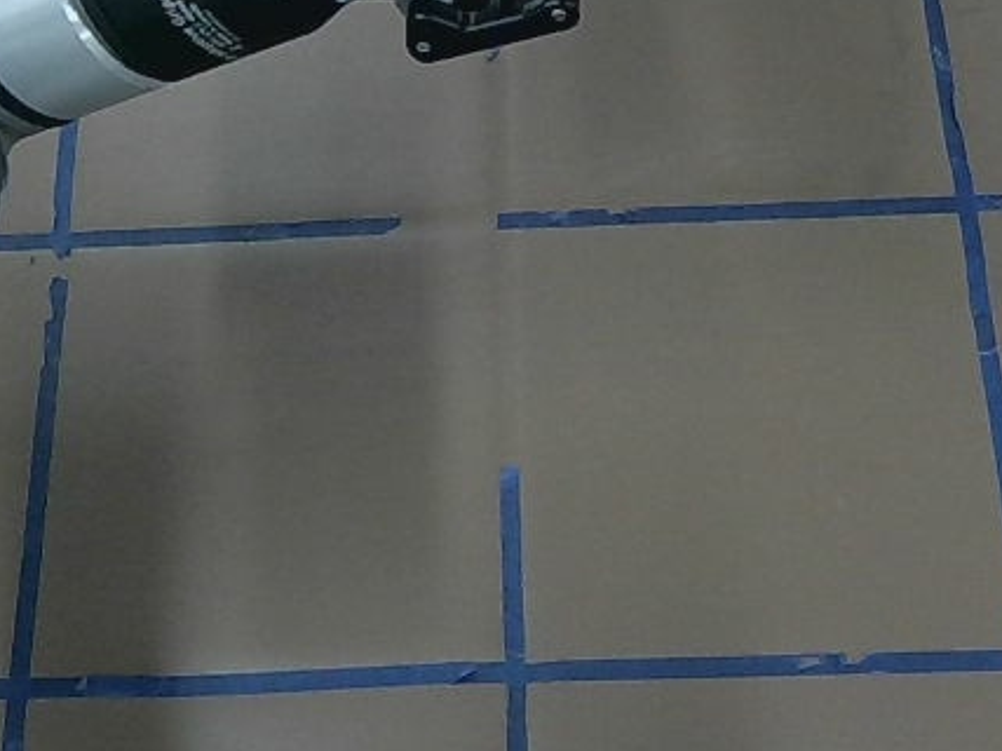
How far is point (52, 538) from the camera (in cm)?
82.8
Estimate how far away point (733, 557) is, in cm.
80.4
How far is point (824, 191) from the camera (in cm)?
87.9
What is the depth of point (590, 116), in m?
0.91
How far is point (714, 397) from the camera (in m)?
0.83
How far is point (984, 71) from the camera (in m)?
0.90
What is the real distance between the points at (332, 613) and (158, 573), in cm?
9.0
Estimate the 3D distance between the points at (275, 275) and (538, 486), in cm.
18.1
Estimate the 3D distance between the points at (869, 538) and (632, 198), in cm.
21.7
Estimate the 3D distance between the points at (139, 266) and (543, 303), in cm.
22.0
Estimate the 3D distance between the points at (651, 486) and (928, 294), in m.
0.18
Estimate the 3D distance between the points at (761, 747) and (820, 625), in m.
0.07
